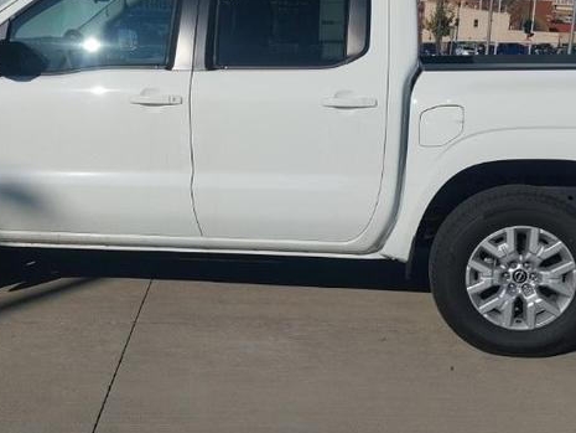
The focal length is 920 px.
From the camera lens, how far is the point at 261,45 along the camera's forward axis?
473 cm

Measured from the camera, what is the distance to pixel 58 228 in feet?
16.2

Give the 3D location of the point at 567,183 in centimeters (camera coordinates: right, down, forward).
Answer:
(149, -18, 489)

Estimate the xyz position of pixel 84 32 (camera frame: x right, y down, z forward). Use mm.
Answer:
(-1069, -965, 4852)

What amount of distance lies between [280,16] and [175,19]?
55 cm

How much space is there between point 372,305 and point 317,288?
0.46 m

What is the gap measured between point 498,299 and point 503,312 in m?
0.07

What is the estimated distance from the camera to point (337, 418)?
157 inches

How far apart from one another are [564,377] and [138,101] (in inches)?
99.2

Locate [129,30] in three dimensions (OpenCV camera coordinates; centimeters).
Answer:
(-83, -97, 482)

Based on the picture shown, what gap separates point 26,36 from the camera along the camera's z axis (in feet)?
16.4

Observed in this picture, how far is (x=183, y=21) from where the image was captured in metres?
4.76

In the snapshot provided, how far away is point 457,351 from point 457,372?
0.93 ft

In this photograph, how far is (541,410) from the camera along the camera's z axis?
163 inches

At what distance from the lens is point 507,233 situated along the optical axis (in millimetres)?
4581

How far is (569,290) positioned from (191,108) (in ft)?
6.88

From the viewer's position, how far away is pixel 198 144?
15.4 ft

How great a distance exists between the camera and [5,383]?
13.9 ft
